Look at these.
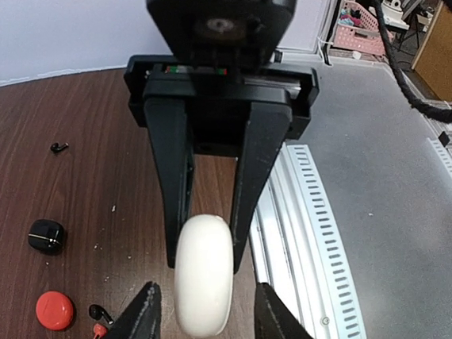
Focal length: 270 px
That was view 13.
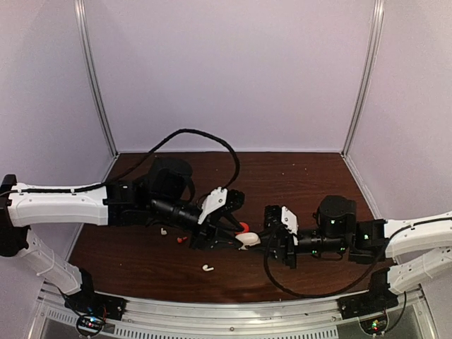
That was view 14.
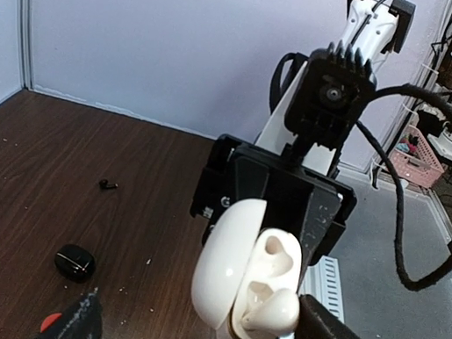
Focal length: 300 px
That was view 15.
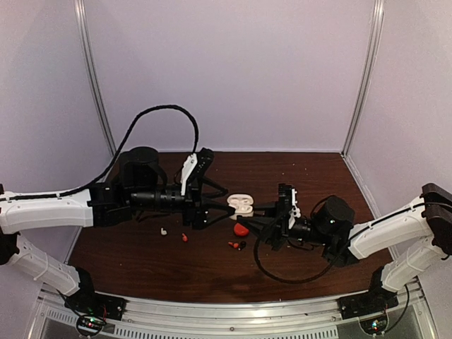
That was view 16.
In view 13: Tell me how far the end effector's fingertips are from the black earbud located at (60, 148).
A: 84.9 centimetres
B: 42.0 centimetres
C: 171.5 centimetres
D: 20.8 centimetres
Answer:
B
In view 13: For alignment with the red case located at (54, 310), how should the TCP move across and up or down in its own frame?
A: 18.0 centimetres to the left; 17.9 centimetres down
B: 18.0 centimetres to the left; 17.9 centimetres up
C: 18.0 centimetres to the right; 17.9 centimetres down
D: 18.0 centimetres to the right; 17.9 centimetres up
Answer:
A
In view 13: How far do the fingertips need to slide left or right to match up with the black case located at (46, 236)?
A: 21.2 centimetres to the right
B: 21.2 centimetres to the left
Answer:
B
